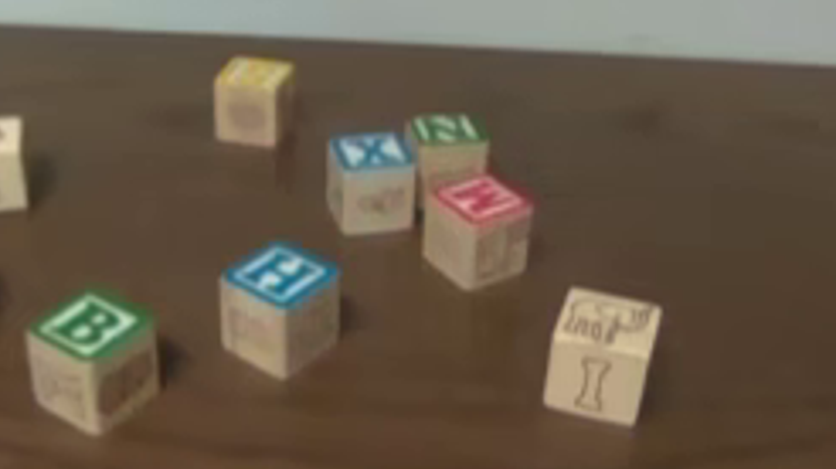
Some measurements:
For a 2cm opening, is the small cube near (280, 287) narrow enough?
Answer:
No.
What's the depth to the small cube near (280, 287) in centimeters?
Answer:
About 36.4cm.
